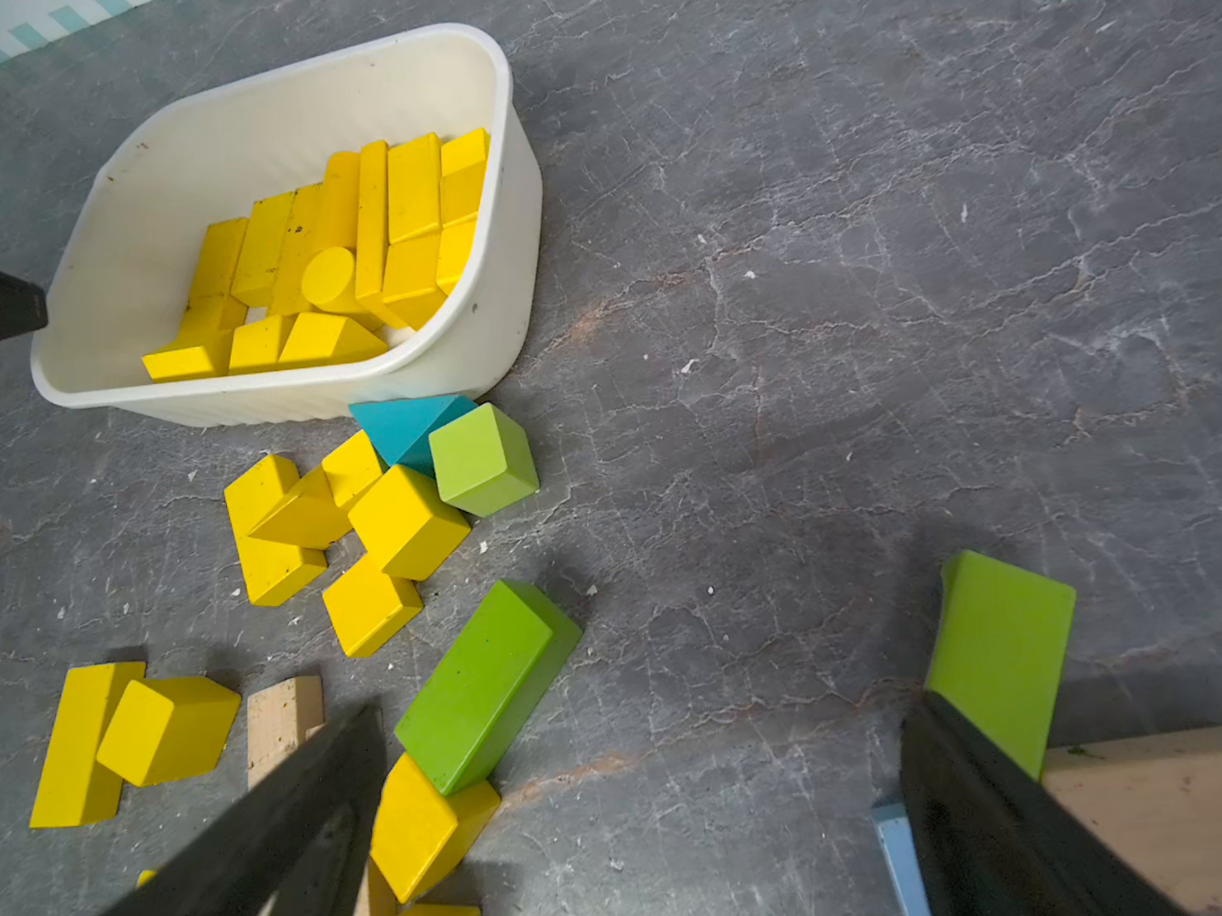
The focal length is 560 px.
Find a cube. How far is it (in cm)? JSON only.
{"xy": [485, 468], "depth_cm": 21.5}
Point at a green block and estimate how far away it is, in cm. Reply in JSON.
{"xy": [474, 705], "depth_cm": 19.1}
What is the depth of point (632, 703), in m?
0.20
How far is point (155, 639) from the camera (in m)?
0.27
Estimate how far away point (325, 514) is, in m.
0.24
